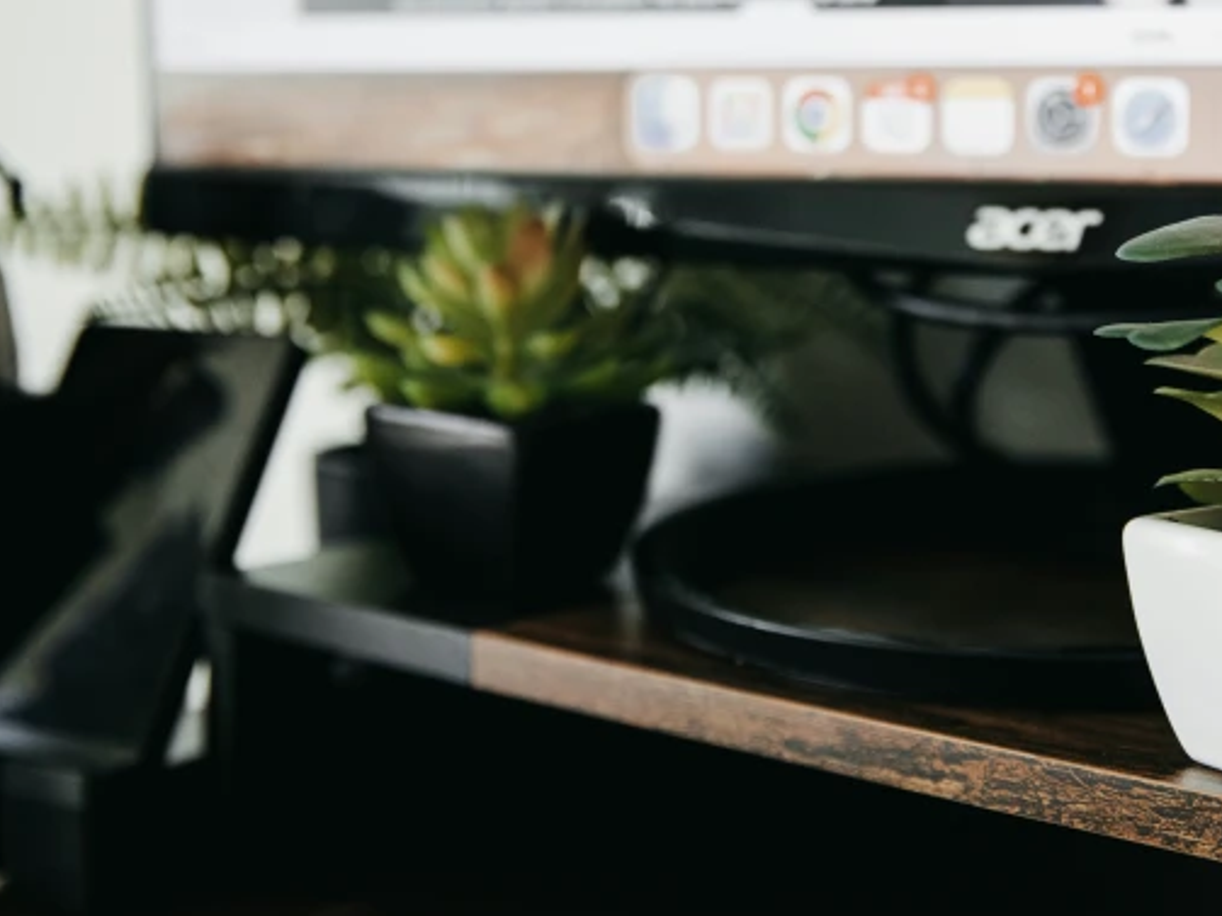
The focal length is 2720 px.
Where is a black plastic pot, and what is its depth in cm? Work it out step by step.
Position in the image: (511, 499)
Edges: (382, 501), (645, 494)
Apparent size = √((645 - 382)² + (501 - 494)²) = 263 px
True size ≈ 6.5 cm
Distance = focal length × true size / apparent size = 2720 × 6.5 / 263 = 67.2 cm
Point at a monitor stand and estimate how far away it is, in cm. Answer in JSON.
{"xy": [941, 564], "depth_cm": 69.3}
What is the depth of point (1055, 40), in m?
0.662
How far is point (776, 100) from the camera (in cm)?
69.7
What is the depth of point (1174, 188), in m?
0.649
